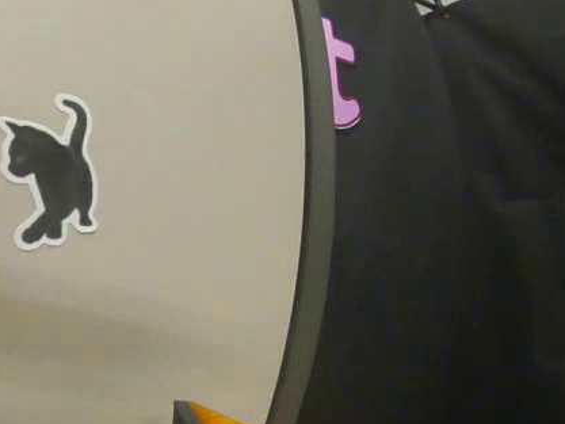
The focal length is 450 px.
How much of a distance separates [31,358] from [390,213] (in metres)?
0.848

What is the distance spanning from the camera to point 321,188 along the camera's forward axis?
229mm

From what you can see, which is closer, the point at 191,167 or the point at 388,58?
the point at 191,167

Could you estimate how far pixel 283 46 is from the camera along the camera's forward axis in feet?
0.737

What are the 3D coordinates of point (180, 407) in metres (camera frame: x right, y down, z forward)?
(-0.031, 0.080, 0.141)

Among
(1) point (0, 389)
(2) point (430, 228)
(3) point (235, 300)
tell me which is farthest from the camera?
(2) point (430, 228)

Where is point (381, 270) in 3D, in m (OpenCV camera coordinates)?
(0.212, 0.125, 0.880)

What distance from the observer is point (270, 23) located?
0.723ft

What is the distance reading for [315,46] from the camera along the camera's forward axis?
0.241 meters

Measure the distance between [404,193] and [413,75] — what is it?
1.135ft

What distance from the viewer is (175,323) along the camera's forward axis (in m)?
0.168

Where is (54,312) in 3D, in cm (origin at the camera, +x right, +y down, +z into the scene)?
(-7.8, 4.1, 13.3)

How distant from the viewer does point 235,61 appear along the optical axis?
0.198 meters

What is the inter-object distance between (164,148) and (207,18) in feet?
0.267

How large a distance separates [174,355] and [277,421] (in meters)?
0.083

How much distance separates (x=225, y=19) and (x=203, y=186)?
98 mm

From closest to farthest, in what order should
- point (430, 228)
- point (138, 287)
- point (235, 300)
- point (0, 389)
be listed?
point (0, 389), point (138, 287), point (235, 300), point (430, 228)

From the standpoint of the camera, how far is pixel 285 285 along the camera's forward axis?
211mm

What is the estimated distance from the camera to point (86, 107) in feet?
0.475

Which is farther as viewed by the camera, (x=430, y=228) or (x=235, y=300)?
(x=430, y=228)

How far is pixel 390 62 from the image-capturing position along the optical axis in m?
1.004

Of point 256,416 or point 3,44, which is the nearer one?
point 3,44

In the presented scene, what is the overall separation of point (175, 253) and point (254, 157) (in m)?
0.064
